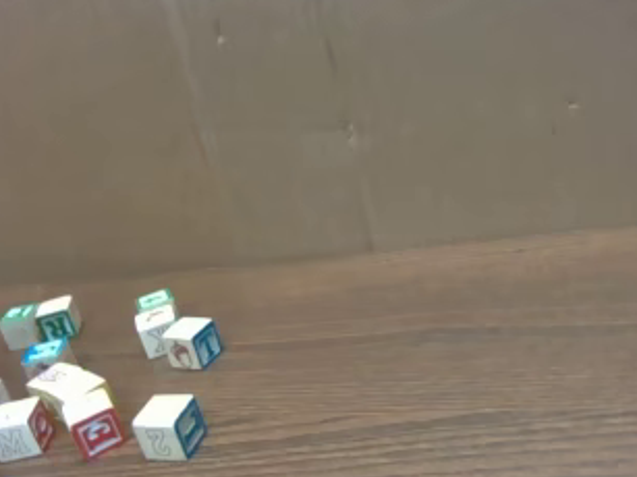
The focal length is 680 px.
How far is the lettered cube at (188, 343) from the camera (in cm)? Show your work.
Real size ≈ 4.2 cm
Edges: (164, 343), (220, 343)
Size in pixels = 220 - 164 = 56 px
Distance = focal length × real size / size in pixels = 680 × 4.2 / 56 = 51.0 cm
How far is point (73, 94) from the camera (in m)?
0.667
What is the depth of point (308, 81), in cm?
60.0
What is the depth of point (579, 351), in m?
0.438
